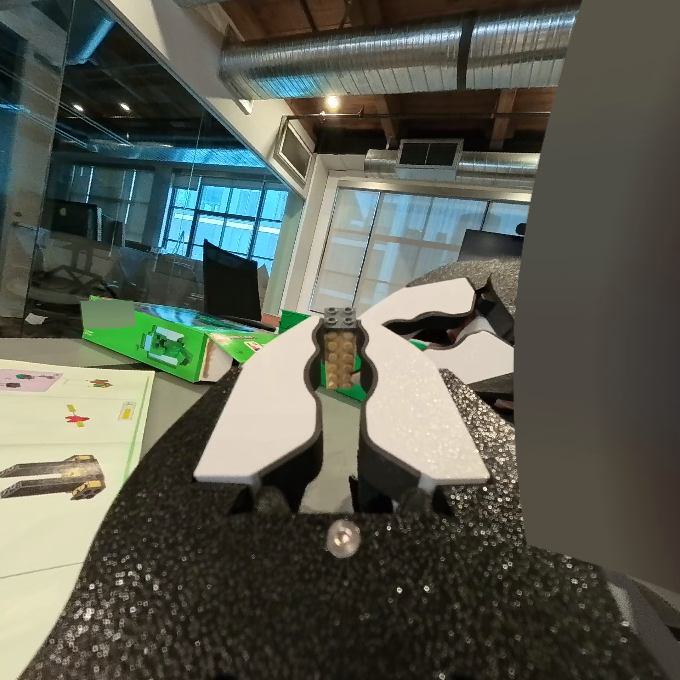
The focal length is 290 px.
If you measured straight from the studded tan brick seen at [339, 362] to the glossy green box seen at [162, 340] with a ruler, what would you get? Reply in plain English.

From the studded tan brick seen at [339, 362] to the glossy green box seen at [162, 340] it is 1.3 feet.

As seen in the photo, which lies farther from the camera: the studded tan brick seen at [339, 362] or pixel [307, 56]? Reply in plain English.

In terms of distance to the camera, between the studded tan brick seen at [339, 362] and pixel [307, 56] the larger belongs to pixel [307, 56].

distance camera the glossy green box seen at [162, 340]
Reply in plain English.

Along the camera's viewing axis, the glossy green box seen at [162, 340] is 1.4 feet out.

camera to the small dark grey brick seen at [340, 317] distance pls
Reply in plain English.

The depth of the small dark grey brick seen at [340, 317] is 0.5 feet.

